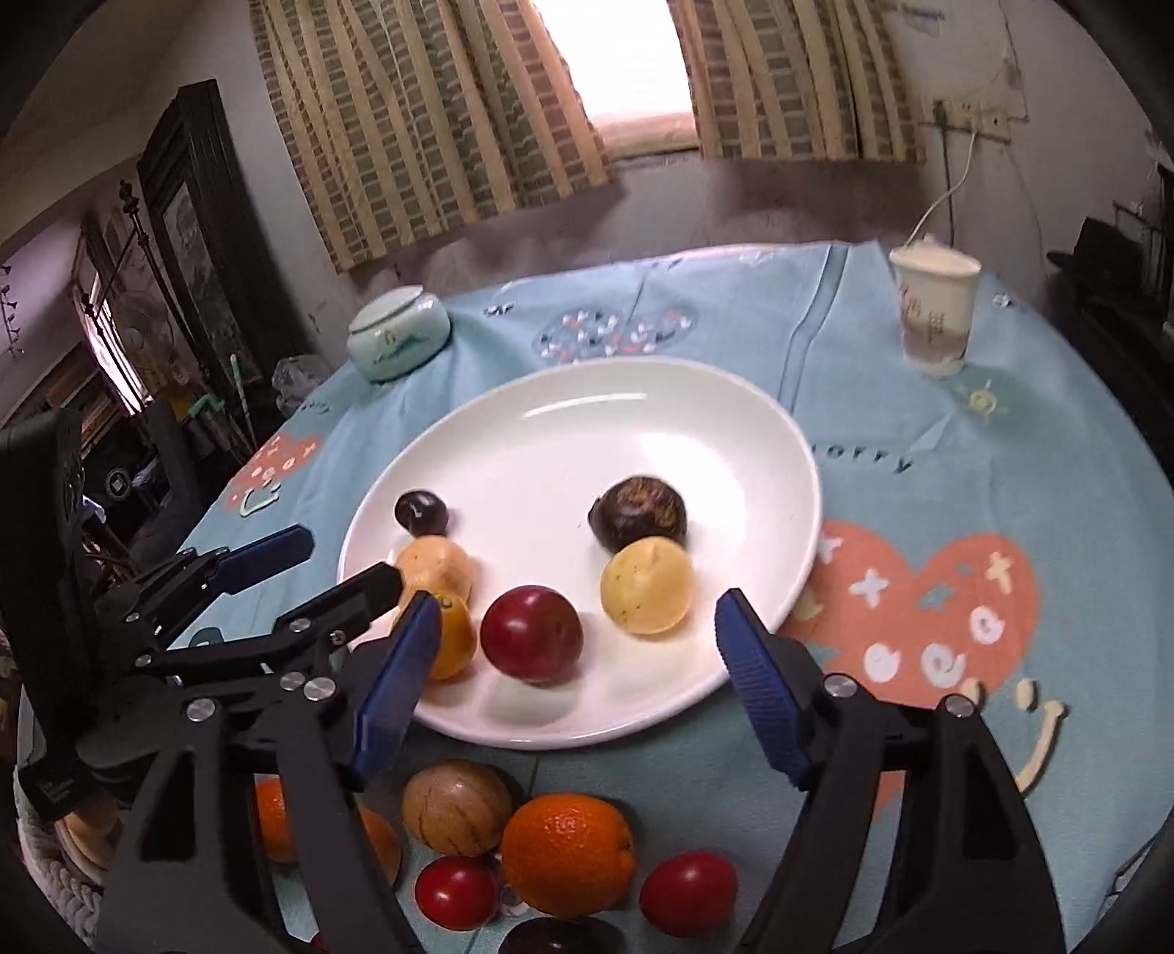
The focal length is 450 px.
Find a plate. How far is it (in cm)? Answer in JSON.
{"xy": [519, 461], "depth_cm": 30.0}
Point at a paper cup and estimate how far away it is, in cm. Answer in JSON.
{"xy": [935, 276], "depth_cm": 20.3}
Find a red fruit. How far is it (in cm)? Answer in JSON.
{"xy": [532, 630], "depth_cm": 15.6}
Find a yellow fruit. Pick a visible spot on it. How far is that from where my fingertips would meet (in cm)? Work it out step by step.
Where the fingertips would meet: at (585, 603), depth ≈ 12.9 cm
Yellow fruit: at (646, 584), depth ≈ 16.4 cm
Forward = object depth - fingertip depth = 16.4 - 12.9 = 3.5 cm
Right of the fingertips ≈ 2.3 cm
Down from the fingertips ≈ 0.3 cm
Straight-line distance = √(forward² + right² + down²) = √(3.5² + 2.3² + 0.3²) = 4.2 cm
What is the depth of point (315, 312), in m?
1.37
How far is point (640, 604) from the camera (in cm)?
16.3
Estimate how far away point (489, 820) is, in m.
0.12
